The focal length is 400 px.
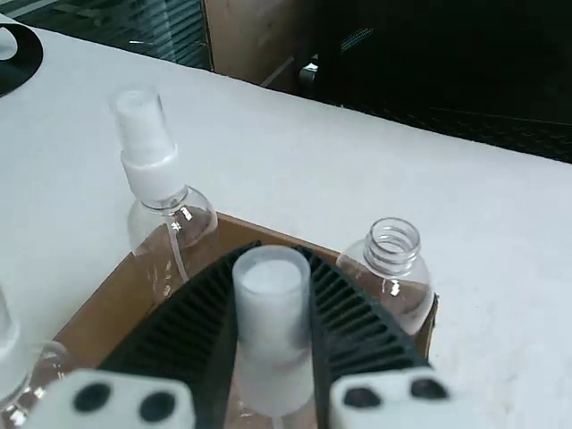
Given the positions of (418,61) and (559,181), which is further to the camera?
(418,61)

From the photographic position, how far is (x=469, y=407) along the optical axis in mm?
74

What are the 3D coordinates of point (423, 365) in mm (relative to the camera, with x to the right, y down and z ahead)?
(28, 33, 88)

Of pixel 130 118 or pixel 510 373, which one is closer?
pixel 130 118

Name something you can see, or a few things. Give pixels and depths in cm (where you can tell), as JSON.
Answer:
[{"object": "open bottle", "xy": [392, 269]}, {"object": "cardboard box", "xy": [103, 308], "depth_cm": 21.8}]

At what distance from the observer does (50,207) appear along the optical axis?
0.305 meters

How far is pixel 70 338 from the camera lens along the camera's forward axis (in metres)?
0.202

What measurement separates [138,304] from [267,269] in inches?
6.15

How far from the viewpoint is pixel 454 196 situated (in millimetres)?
341

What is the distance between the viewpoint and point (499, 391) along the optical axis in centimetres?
22.6

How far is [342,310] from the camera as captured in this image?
0.107 m

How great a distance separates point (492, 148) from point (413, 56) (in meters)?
0.181

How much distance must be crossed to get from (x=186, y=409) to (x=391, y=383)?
40 millimetres

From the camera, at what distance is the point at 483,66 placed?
1.563ft

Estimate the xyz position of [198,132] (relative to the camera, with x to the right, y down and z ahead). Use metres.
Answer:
(-0.091, -0.079, 0.389)

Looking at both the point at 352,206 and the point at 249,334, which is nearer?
the point at 249,334

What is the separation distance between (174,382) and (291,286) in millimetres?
41

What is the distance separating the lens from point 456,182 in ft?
1.160
